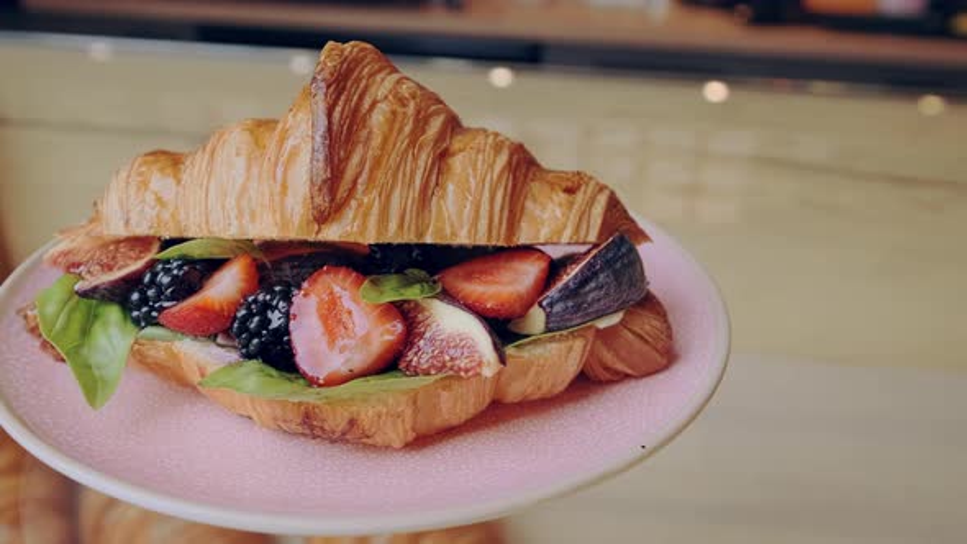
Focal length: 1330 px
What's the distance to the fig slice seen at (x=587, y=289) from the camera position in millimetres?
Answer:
336
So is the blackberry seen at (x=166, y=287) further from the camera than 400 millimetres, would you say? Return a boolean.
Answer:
false
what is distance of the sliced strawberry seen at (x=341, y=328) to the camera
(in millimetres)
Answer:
325
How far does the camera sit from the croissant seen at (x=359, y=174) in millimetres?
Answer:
326
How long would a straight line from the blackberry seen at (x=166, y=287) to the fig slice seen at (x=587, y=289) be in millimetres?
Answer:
108
